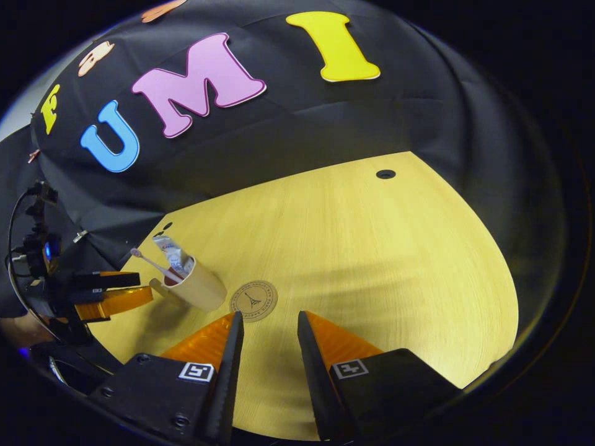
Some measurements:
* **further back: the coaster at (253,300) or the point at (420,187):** The point at (420,187)
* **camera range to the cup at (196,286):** 27.5 cm
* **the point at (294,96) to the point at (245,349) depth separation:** 20.4 cm
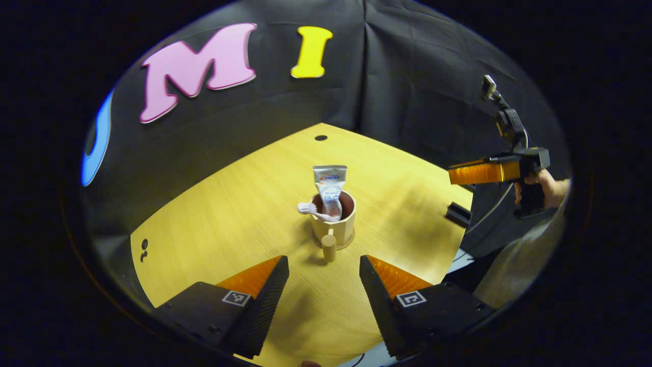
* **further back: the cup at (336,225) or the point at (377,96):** The point at (377,96)
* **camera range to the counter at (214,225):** 33.7 cm
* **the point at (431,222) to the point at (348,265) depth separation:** 5.1 cm
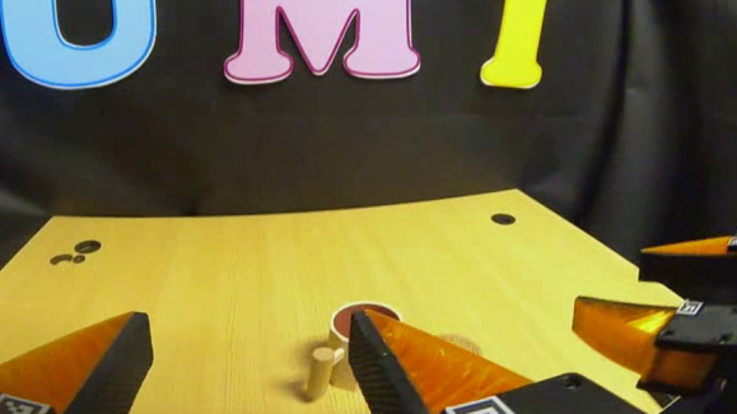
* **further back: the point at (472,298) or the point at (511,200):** The point at (511,200)
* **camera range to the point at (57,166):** 58.6 cm
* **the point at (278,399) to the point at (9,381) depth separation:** 32.9 cm
